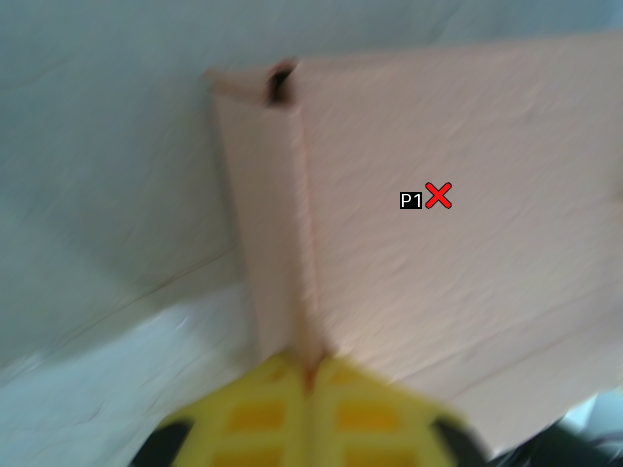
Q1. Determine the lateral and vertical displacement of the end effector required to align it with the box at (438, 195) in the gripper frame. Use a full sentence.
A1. You point straight at the box at (438, 195) after moving 3.3 cm to the right and 3.8 cm up.

